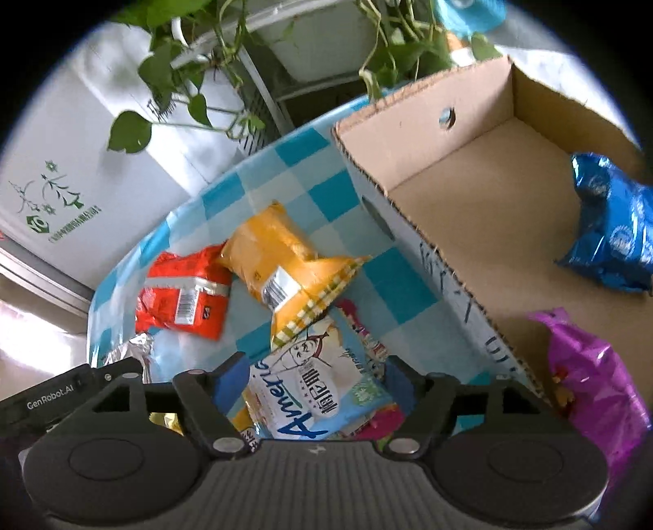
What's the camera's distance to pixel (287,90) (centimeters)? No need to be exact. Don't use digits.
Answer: Forty-nine centimetres.
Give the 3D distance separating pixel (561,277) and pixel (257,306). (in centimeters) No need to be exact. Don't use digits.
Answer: Twenty-three centimetres.
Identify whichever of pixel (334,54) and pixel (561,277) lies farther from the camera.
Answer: Pixel (334,54).
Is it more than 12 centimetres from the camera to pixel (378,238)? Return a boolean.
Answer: True
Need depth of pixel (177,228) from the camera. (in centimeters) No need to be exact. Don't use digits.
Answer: Thirty-five centimetres.
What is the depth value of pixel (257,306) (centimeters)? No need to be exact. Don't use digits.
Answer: Twenty-four centimetres.
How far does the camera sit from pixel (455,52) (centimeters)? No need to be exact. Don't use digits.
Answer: Twenty-six centimetres.
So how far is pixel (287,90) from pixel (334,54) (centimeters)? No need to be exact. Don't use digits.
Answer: Twelve centimetres.
